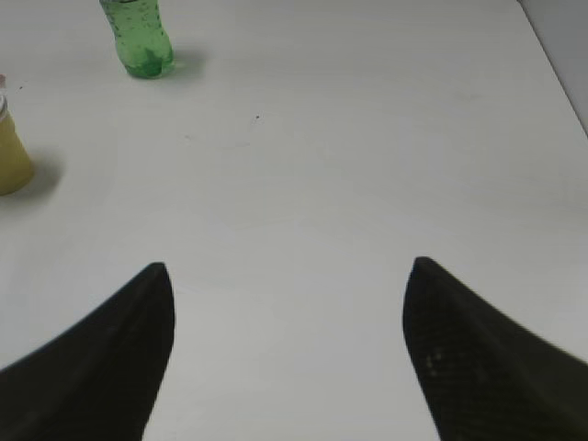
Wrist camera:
horizontal and vertical gripper correction for the green soda bottle seen at (143, 48): left 0.149 m / up 0.024 m
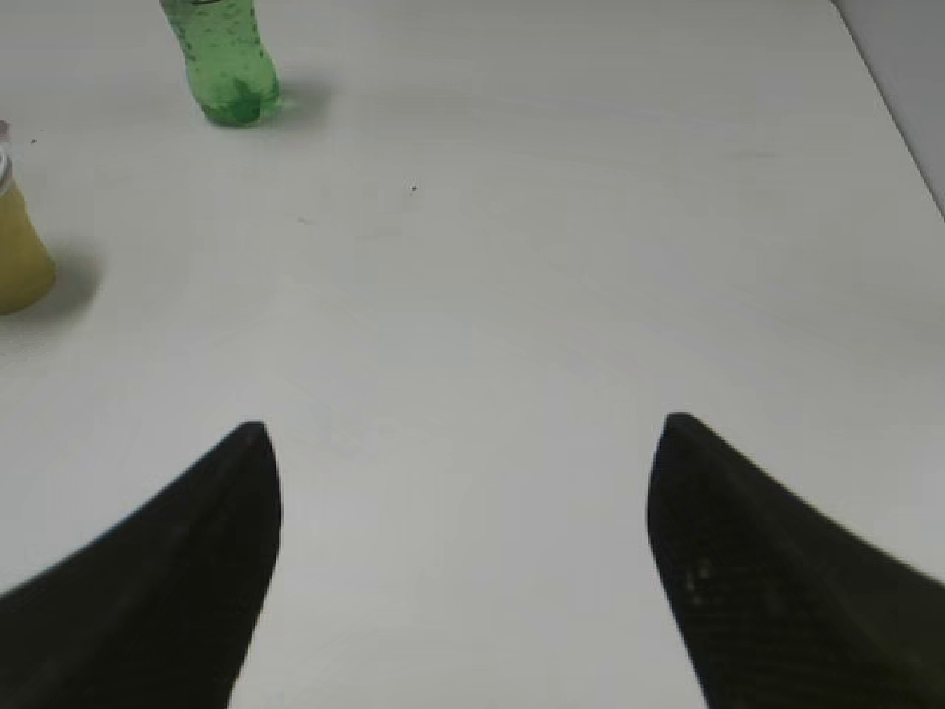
horizontal and vertical gripper correction for the green soda bottle seen at (231, 73): left 0.149 m / up 0.027 m
